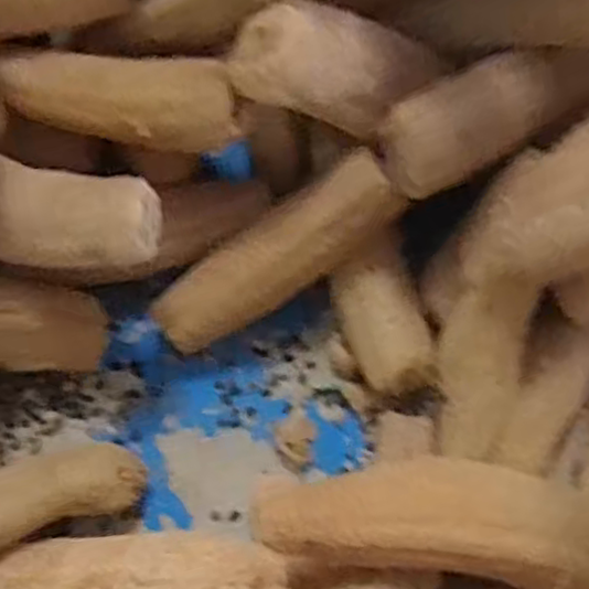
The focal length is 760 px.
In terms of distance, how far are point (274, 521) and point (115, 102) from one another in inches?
13.04

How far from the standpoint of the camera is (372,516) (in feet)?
1.565

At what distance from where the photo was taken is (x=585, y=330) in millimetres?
630

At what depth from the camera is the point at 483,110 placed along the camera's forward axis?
577mm

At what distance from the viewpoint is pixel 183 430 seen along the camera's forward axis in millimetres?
653

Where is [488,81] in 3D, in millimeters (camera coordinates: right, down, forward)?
(131, -141, 572)

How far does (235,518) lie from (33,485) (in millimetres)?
171

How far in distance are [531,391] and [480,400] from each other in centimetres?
5.5

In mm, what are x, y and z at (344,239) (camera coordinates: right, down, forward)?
(37, -38, 607)

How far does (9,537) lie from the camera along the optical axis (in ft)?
1.748

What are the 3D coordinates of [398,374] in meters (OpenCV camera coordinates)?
(0.084, 0.068, 0.627)

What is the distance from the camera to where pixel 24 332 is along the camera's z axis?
1.947ft

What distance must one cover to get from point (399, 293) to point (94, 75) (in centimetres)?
28.9

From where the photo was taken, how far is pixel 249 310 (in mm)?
638

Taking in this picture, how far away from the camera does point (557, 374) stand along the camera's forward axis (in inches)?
24.48

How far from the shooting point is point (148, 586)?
1.582ft

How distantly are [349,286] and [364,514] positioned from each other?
22.7 centimetres

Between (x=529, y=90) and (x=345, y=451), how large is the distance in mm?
309
